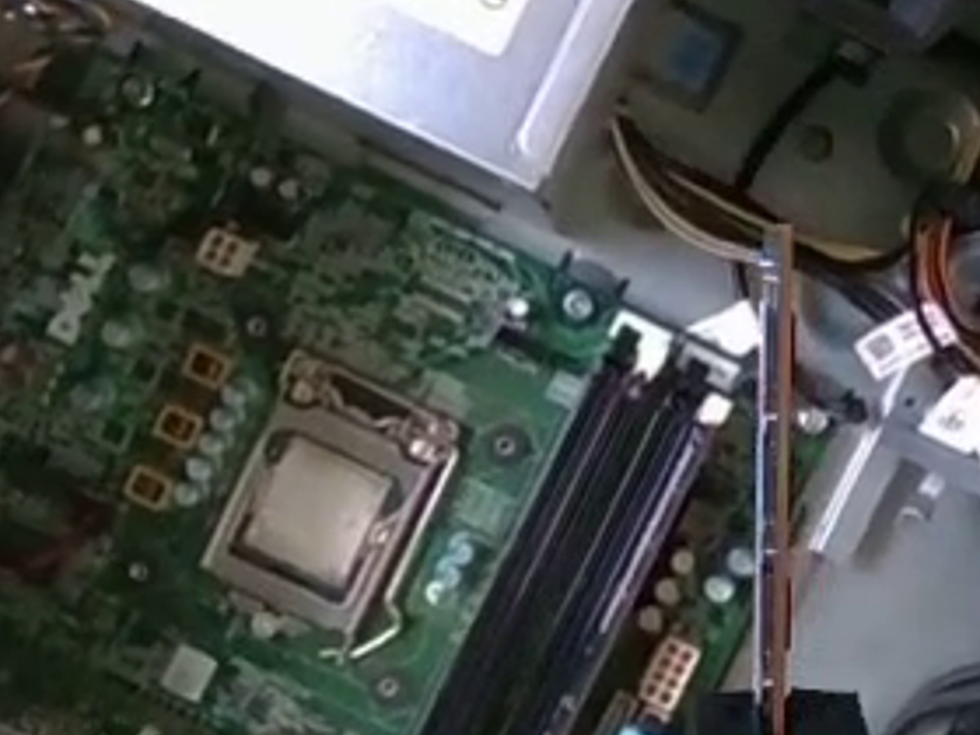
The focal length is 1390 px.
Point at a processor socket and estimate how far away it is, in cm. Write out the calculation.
Position in the image: (341, 484)
Edge pixels: (277, 611), (383, 390)
Size in pixels = sqrt((383 - 277)^2 + (611 - 390)^2) = 245 px
Physical size: about 6.7 cm
Depth = focal length * physical size / size in pixels = 1390 * 6.7 / 245 = 38.0 cm
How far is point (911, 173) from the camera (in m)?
0.40
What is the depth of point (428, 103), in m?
0.24
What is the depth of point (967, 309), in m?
0.37
